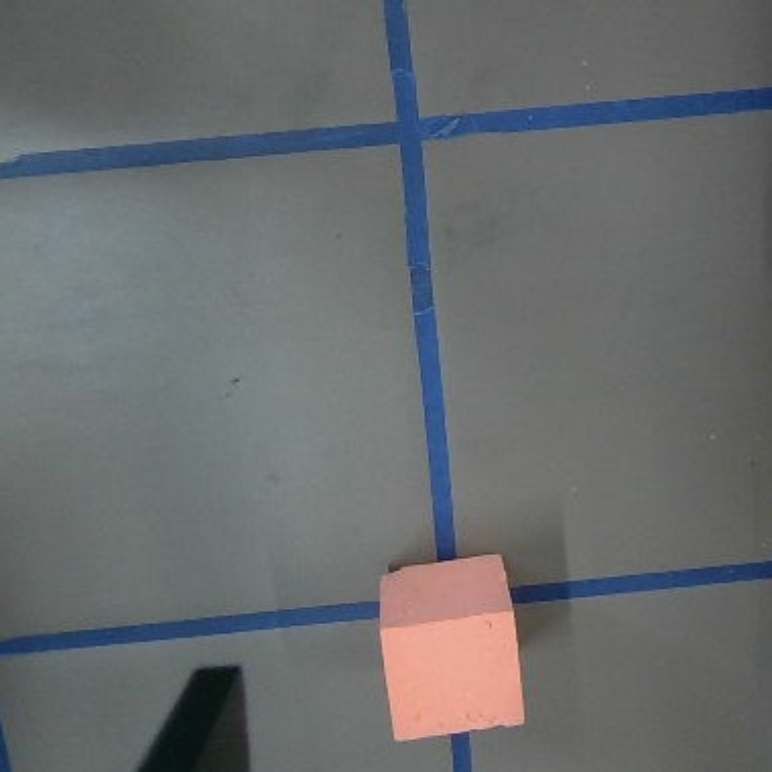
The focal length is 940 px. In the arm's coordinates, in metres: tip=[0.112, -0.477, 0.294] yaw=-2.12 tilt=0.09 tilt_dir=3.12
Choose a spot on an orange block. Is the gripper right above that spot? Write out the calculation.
Orange block: at (449, 655)
Spot straight below the gripper: (454, 344)
Offset right in the image ≈ -0.007 m
Offset up in the image ≈ -0.133 m
Image right, in the arm's axes = (cos(yaw), sin(yaw)) = (cos(-2.12), sin(-2.12)) = (-0.522, -0.853)
Image up, in the arm's axes = (-sin(yaw), cos(yaw)) = (0.853, -0.522)
Move = offset right × image right + offset up × image up = -0.007 × (-0.522, -0.853) + (-0.133) × (0.853, -0.522) = (-0.110, 0.075) m
New position = tip + move = (0.112, -0.477) + (-0.110, 0.075) = (0.002, -0.402) m
Length of the move = √((-0.110)² + 0.075²) = 0.133 m
Lined up (within 0.02 m)? 0.133 ≥ 0.02, so no
